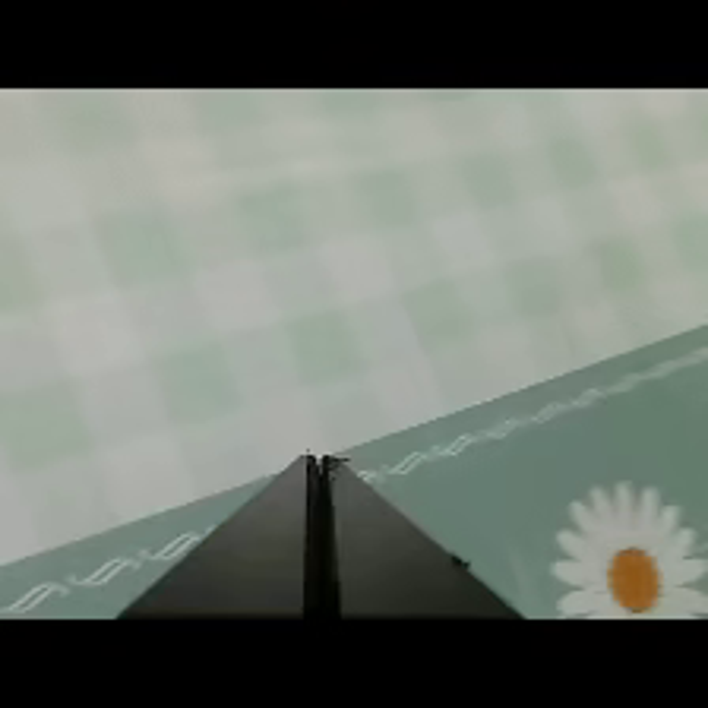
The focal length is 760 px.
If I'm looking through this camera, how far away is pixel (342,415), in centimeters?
42.8 centimeters
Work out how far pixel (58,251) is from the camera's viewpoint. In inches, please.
15.2 inches
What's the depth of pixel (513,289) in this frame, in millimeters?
496 millimeters
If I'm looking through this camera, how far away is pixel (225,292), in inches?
16.4 inches
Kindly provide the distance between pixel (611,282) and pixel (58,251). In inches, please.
14.4 inches
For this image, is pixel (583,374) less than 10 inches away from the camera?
no
